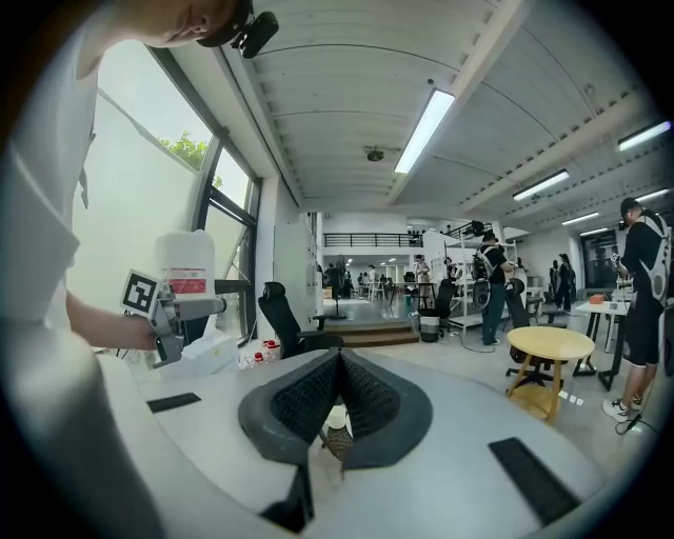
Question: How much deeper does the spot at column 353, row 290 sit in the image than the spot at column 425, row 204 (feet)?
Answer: 4.9 ft

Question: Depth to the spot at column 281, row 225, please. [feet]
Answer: 6.3 ft

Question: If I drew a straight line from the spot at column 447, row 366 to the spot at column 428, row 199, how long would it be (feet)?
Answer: 10.7 ft

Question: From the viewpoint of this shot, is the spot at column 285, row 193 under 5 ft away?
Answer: no

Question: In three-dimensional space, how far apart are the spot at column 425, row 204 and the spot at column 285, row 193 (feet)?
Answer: 9.7 ft

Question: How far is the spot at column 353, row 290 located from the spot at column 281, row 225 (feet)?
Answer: 10.6 ft

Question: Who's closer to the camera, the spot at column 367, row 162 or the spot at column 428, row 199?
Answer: the spot at column 367, row 162

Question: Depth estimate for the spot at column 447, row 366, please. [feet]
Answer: 5.2 ft

